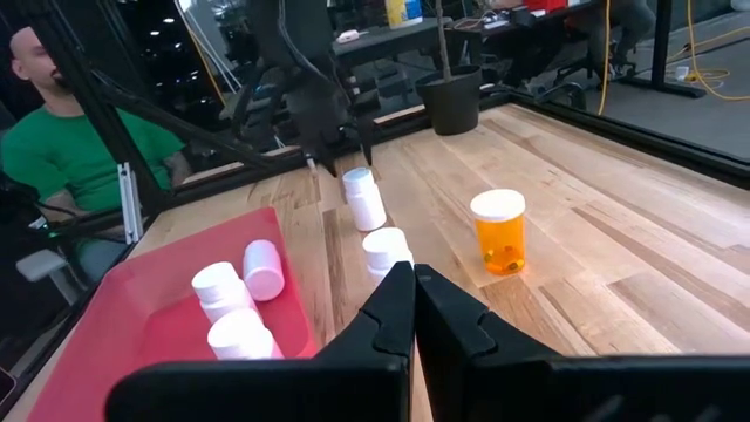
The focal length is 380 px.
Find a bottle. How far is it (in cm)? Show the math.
Position in the image: (363, 192)
Edges: (349, 204), (379, 194)
Size in pixels = sqrt((379 - 349)**2 + (204 - 194)**2) = 32 px
Real size ~ 3.8 cm
Distance from the camera = focal length * real size / size in pixels = 380 * 3.8 / 32 = 45.1 cm
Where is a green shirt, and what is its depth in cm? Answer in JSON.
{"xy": [55, 156], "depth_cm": 122.4}
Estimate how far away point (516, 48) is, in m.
2.82
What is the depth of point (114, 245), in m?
0.71
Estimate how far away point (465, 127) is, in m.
0.68
